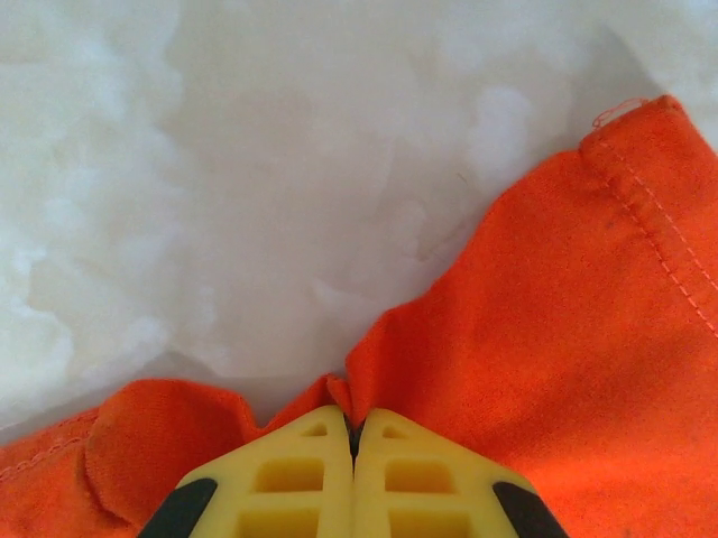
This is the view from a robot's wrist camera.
### I'd like the distance from the camera to the surface at <218, 165>. Measure in cm. Format: JSON
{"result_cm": 8.9}

### Less than 20 cm from the camera: is that where the surface at <313, 145> is? Format: JSON
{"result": true}

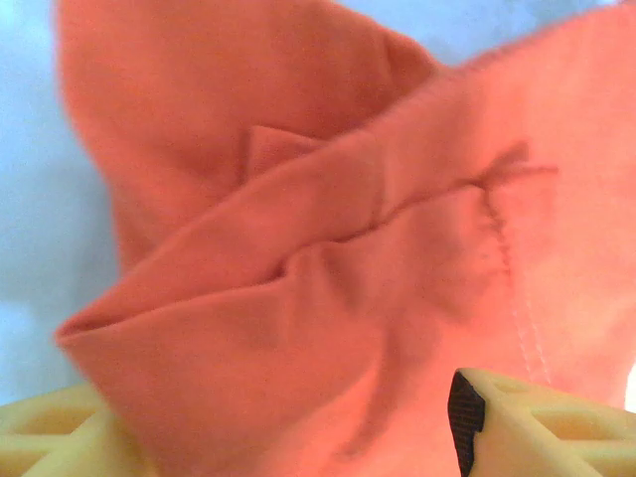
### I'd like the distance from the camera to the surface at <615, 225>. Measure in cm. Format: JSON
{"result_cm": 15.9}

### Less than 5 cm from the camera: is that where the surface at <280, 191> is? Format: JSON
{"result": false}

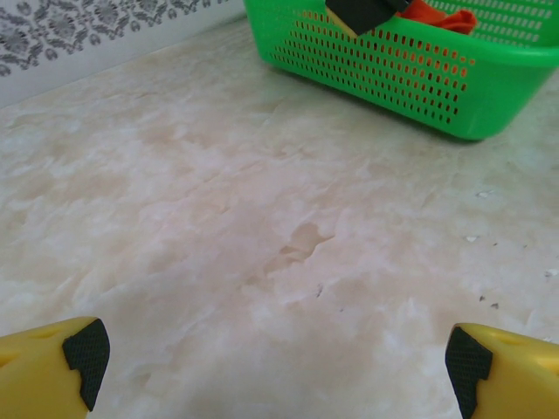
### I'd like the distance from the camera to the surface at <171, 52>. Measure in cm. Format: JSON
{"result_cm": 52.0}

### Less than 70 cm from the camera: is that where the surface at <237, 65> is? Format: JSON
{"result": true}

